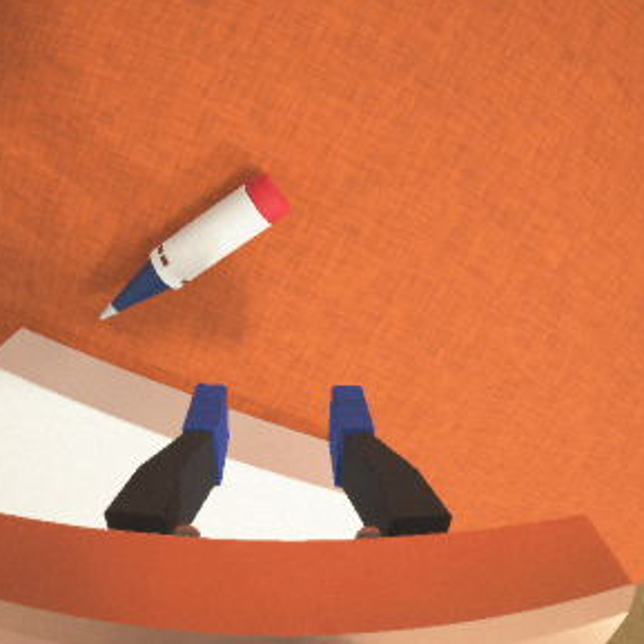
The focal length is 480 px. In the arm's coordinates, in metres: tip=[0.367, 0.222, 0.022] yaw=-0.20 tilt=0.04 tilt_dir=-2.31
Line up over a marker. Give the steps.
Marker: at (206, 241)
Going straight down, the gripper lands at: (282, 332)
Offset right in the picture: about -0.027 m
Offset up in the picture: about 0.043 m
Picture right, in the arm's axes = (cos(yaw), sin(yaw)) = (cos(-0.20), sin(-0.20)) = (0.980, -0.199)
Picture up, in the arm's axes = (-sin(yaw), cos(yaw)) = (0.199, 0.980)
Move = offset right * picture right + offset up * picture up = -0.027 * (0.980, -0.199) + 0.043 * (0.199, 0.980) = (-0.018, 0.048) m
New position = tip + move = (0.367, 0.222) + (-0.018, 0.048) = (0.349, 0.270) m
Length of the move = sqrt((-0.018)^2 + 0.048^2) = 0.051 m
Lined up to begin with (within 0.02 m)? 0.051 >= 0.02, so no
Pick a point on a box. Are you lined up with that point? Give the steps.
Box: at (116, 420)
Going straight down, the gripper lands at: (282, 332)
Offset right in the picture: about -0.064 m
Offset up in the picture: about -0.024 m
Picture right, in the arm's axes = (cos(yaw), sin(yaw)) = (cos(-0.20), sin(-0.20)) = (0.980, -0.199)
Picture up, in the arm's axes = (-sin(yaw), cos(yaw)) = (0.199, 0.980)
Move = offset right * picture right + offset up * picture up = -0.064 * (0.980, -0.199) + (-0.024) * (0.199, 0.980) = (-0.067, -0.011) m
New position = tip + move = (0.367, 0.222) + (-0.067, -0.011) = (0.300, 0.211) m
Length of the move = sqrt((-0.067)^2 + (-0.011)^2) = 0.068 m
Lined up (within 0.02 m)? 0.068 >= 0.02, so no
